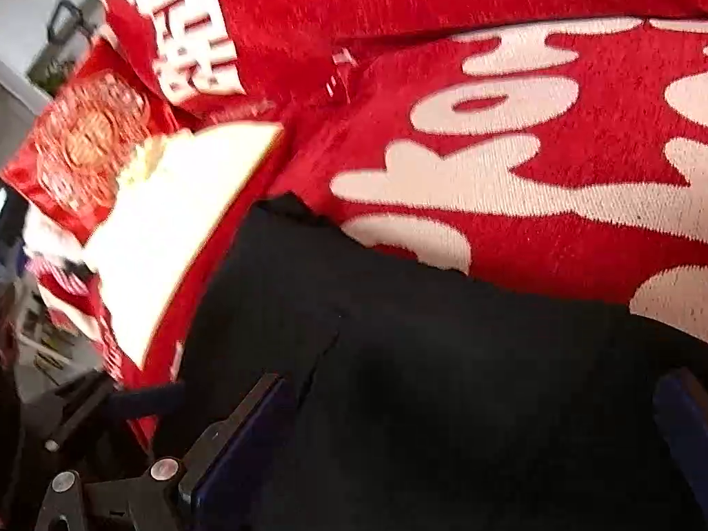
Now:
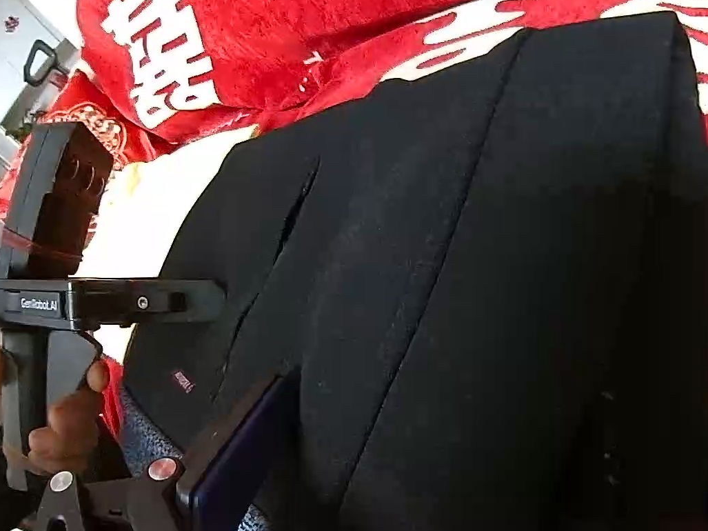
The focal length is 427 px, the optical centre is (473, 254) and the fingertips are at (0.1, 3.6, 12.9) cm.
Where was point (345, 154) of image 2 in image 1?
[368, 318]
